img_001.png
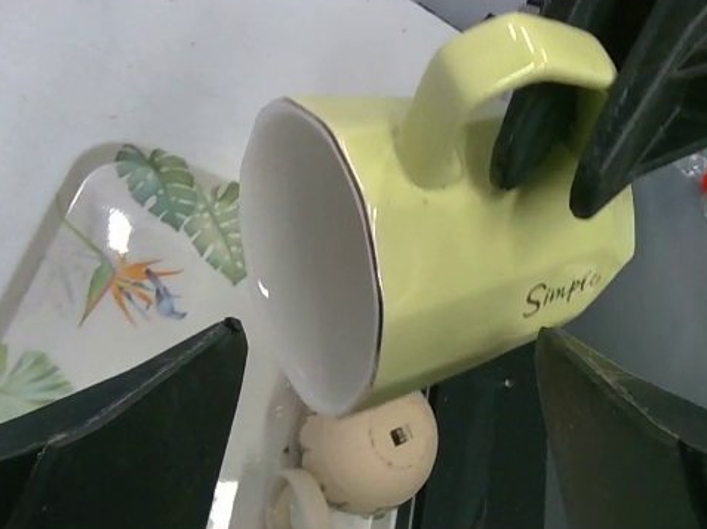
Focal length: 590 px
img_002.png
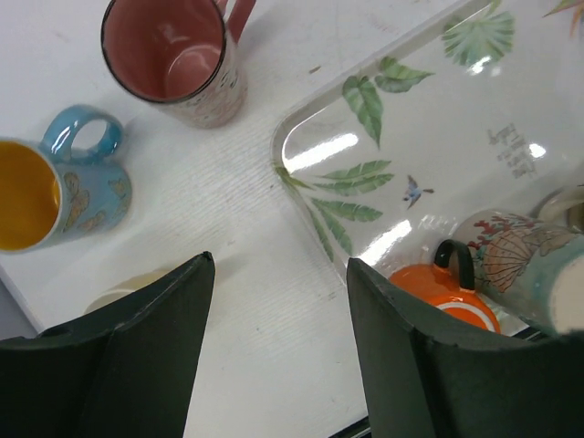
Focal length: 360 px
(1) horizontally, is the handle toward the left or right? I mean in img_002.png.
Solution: left
